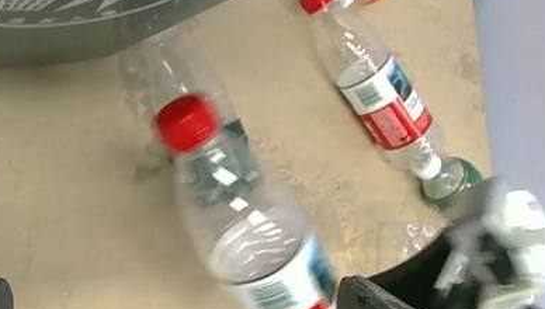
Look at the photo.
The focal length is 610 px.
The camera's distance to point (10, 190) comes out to 41 cm.
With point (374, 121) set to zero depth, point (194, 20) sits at -11 cm.
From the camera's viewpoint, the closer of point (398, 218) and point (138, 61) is point (138, 61).
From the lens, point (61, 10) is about 30 cm away.
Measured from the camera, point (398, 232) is 71 cm away.
